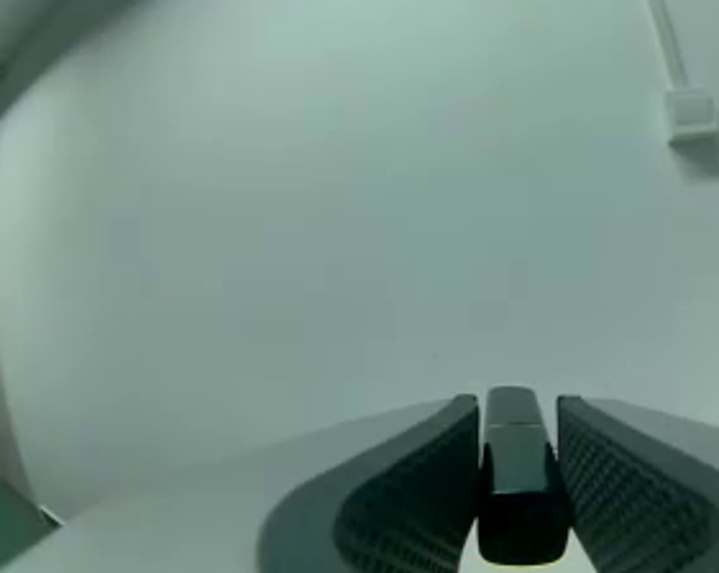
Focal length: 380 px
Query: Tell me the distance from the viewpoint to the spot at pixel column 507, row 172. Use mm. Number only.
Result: 607
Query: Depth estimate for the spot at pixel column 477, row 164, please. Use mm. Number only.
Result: 633
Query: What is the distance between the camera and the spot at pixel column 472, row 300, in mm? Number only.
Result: 664
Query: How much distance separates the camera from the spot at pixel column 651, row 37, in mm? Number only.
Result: 444
